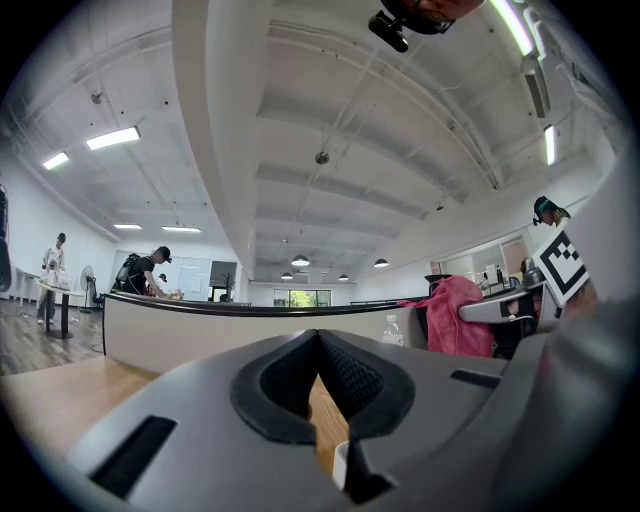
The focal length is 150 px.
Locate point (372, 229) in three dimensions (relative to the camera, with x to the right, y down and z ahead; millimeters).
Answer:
(1943, -959, 4997)

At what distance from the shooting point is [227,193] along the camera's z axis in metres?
1.551

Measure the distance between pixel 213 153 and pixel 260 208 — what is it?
2.961m

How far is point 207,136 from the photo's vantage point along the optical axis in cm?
79.0

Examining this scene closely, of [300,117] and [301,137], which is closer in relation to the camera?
[300,117]

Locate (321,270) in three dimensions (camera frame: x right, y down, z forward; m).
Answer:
(0.217, 0.561, 6.290)

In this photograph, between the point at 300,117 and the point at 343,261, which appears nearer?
the point at 300,117

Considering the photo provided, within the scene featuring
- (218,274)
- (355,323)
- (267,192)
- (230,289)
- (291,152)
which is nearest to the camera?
(355,323)

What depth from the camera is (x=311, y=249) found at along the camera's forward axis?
226.49 inches

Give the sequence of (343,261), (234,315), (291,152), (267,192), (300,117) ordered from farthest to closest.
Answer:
(343,261) → (267,192) → (291,152) → (300,117) → (234,315)

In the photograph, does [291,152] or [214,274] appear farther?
[214,274]

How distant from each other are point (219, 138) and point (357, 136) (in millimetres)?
2165

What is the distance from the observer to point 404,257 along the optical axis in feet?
16.806

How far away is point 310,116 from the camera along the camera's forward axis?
5.879 ft

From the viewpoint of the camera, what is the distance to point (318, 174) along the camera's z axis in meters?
2.921

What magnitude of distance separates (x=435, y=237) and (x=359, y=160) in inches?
144.61

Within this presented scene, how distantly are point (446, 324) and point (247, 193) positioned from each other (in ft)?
10.452

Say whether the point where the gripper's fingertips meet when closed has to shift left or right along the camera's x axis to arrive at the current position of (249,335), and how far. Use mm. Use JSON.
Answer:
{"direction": "left", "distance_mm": 230}

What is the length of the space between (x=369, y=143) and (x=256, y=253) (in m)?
5.013

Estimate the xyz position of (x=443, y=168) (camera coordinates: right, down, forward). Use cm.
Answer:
(280.1, -195.8, 246.0)

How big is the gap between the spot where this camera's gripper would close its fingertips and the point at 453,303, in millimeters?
208

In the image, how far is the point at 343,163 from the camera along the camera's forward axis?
2.688m

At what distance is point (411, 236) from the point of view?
4.955 m

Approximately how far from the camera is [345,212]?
4169mm

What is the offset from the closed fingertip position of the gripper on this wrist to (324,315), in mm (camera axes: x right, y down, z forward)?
(23, 171, 447)

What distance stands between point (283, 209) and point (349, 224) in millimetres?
2125

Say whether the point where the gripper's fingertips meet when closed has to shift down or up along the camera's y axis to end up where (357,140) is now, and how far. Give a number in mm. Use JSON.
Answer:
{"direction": "up", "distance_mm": 2015}
